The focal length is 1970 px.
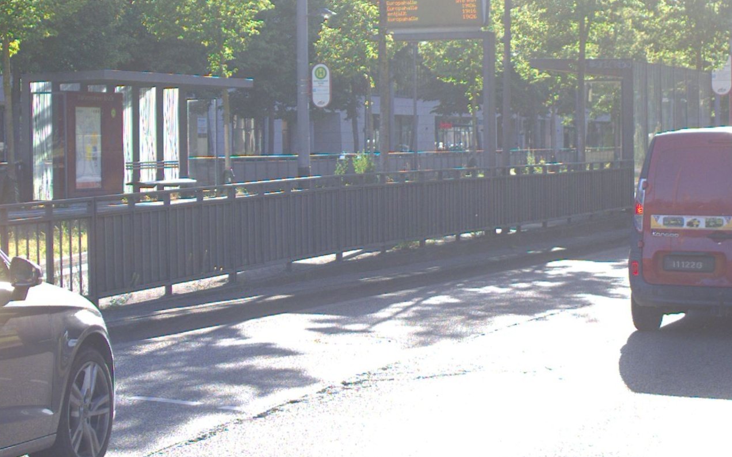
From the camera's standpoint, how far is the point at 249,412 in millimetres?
11787

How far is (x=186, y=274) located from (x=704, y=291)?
4.76 m

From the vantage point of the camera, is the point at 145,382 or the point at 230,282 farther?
the point at 230,282

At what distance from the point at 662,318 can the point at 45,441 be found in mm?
8952

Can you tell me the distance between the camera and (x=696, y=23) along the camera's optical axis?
4191 centimetres

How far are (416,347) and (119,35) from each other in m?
45.9

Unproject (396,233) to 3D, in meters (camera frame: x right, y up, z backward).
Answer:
(0.36, -0.06, -23.06)

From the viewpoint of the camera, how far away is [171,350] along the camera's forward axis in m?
15.0

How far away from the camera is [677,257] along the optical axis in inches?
636

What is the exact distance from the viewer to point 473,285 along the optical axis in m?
22.6

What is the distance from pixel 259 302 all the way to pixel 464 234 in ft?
26.5

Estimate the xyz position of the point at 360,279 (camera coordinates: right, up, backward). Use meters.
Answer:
(-0.06, -0.53, -20.94)

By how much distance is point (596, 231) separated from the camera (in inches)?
1222

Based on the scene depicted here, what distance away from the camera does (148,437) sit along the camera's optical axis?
10.7 m

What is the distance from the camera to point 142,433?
10.8 metres

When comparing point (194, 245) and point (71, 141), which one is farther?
point (71, 141)

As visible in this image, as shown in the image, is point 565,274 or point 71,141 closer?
point 565,274

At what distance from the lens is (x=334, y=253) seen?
2127 cm

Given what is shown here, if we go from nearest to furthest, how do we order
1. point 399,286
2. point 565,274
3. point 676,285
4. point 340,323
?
point 676,285, point 340,323, point 399,286, point 565,274

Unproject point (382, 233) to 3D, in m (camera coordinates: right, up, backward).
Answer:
(0.19, -0.05, -22.54)

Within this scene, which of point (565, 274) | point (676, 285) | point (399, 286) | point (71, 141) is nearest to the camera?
point (676, 285)

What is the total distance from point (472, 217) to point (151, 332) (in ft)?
34.4

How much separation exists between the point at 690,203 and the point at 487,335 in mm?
2059
